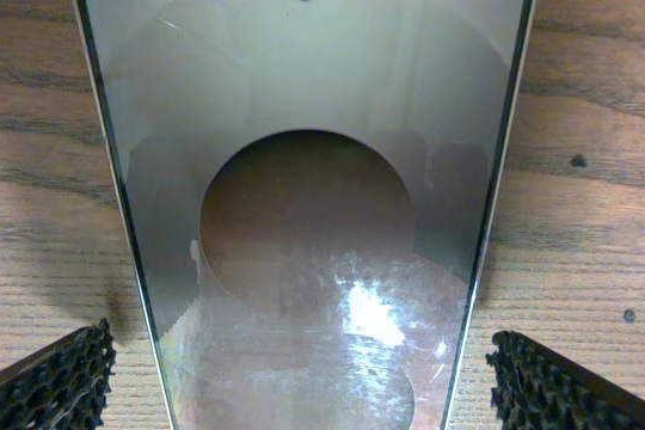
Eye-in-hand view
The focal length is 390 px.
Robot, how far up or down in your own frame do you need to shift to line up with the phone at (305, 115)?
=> 5.5 cm up
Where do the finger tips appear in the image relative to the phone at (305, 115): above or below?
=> below
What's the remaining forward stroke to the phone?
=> 1.1 cm
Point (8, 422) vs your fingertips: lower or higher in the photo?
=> lower
